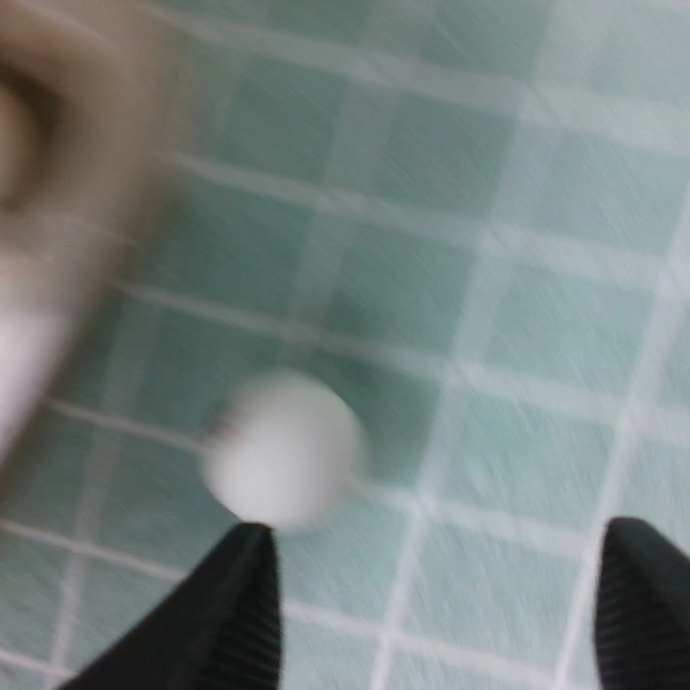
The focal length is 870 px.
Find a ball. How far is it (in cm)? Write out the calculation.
Location: (282, 456)
Edges: (221, 418), (348, 488)
Size in pixels = sqrt((348 - 221)^2 + (488 - 418)^2) = 145 px
Physical size: about 3.5 cm
Distance from the camera = focal length * physical size / size in pixels = 870 * 3.5 / 145 = 21.0 cm
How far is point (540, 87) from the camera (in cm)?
21.2
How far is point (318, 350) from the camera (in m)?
0.229
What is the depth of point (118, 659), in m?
0.083
